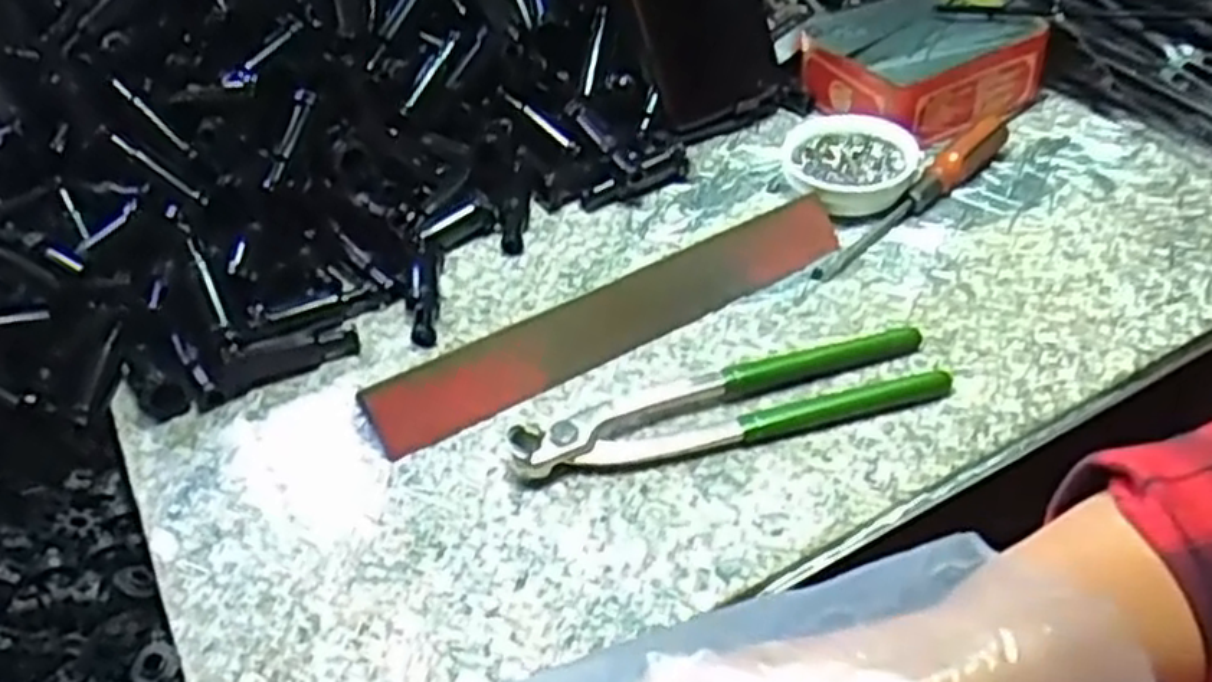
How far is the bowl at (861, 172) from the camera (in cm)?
57.1
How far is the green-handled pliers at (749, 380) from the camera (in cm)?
46.5
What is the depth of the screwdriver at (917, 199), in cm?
55.6
